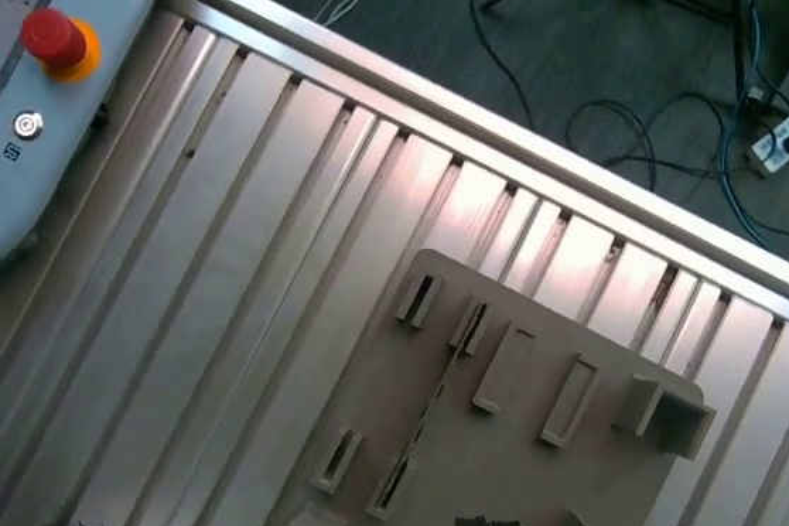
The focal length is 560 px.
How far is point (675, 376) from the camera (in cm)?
35.8
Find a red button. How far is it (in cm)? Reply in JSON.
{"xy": [51, 37], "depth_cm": 30.2}
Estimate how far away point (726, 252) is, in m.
0.369
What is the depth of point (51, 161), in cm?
32.2
